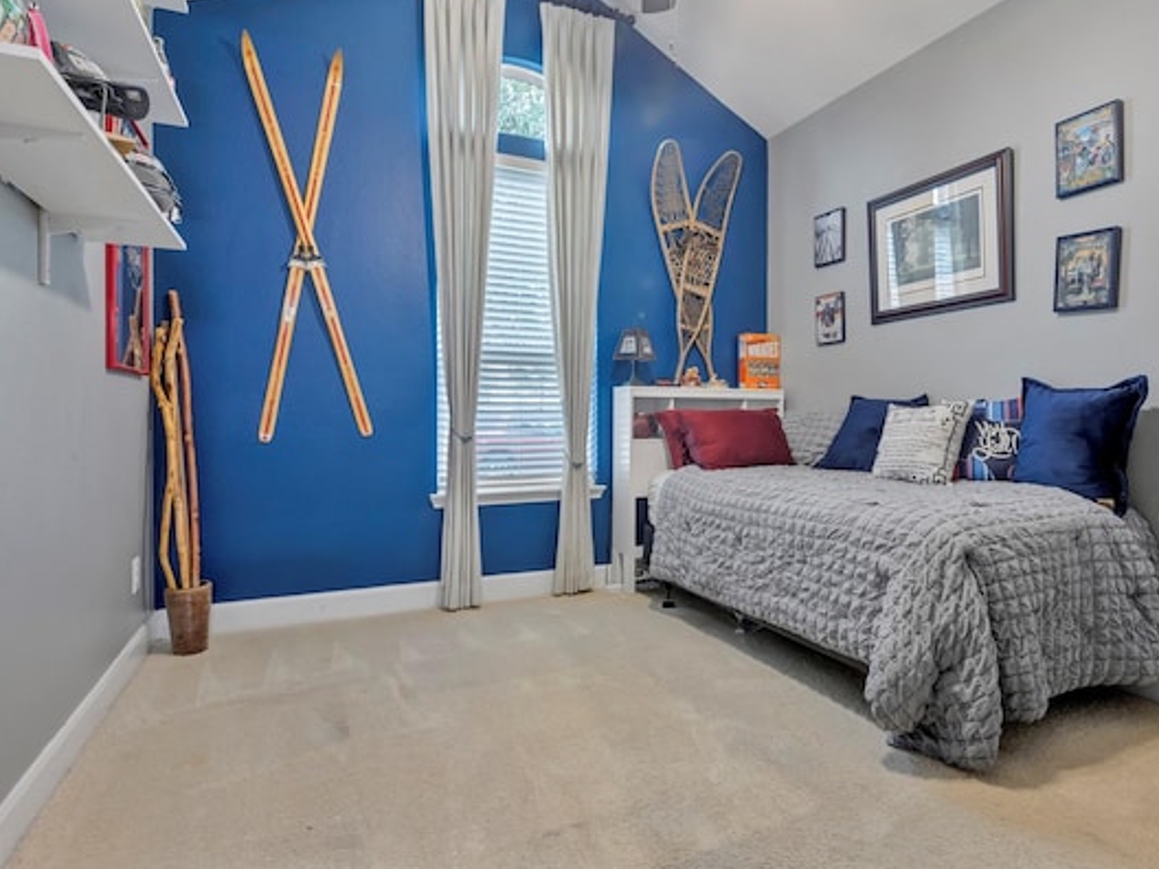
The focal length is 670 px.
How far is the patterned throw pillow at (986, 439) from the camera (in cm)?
258.4
